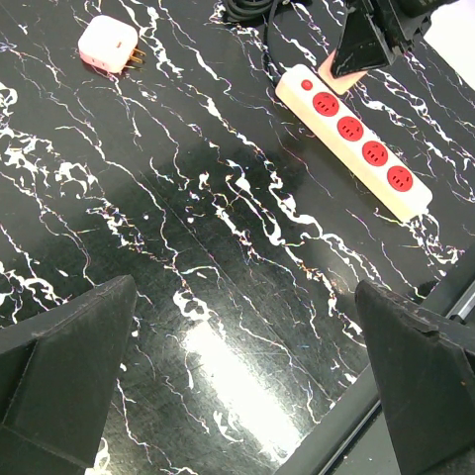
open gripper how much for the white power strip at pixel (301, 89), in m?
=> Approximately 0.052 m
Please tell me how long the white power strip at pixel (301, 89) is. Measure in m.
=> Approximately 0.251 m
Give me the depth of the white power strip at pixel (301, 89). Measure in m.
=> Approximately 0.495 m
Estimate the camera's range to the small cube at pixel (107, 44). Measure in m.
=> Approximately 0.460 m
